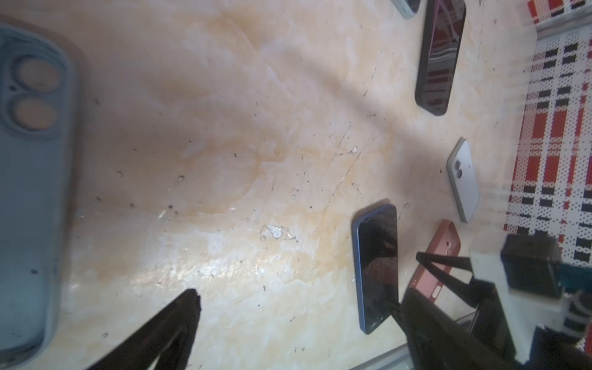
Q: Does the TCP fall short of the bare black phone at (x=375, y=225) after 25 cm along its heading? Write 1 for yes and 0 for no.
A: 0
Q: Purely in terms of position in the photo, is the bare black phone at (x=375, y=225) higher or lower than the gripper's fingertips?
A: The bare black phone at (x=375, y=225) is higher in the photo.
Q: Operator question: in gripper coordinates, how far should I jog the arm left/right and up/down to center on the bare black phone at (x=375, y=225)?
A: Move the gripper 9.0 cm to the right and 6.4 cm down.
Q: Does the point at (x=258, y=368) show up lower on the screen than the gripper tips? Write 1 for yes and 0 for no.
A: 1.
